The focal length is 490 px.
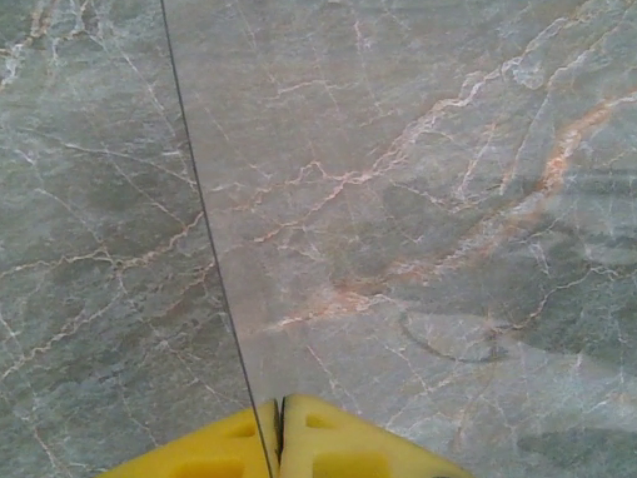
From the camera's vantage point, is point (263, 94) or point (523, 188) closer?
point (263, 94)

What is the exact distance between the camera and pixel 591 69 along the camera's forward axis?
145mm

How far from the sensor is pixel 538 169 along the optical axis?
0.14m

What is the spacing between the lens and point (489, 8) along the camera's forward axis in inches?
5.20

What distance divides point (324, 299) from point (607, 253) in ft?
0.30

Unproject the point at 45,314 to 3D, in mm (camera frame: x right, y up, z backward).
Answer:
(-63, -18, -109)

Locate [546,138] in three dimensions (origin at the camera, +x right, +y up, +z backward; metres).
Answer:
(0.064, 0.028, -0.144)

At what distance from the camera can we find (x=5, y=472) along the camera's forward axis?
11.2 centimetres

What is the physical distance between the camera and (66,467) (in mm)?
116

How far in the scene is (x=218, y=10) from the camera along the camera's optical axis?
0.11m

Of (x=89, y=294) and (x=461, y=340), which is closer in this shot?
(x=89, y=294)

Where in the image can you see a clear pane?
(213,217)

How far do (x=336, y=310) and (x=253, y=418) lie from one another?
54mm

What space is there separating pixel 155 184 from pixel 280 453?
0.07 meters

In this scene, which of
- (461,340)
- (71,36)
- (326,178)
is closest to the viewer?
(71,36)

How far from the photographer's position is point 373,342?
13.7 centimetres

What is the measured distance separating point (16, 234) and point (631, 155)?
0.559 ft

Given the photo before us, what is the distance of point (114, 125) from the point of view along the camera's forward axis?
0.11m
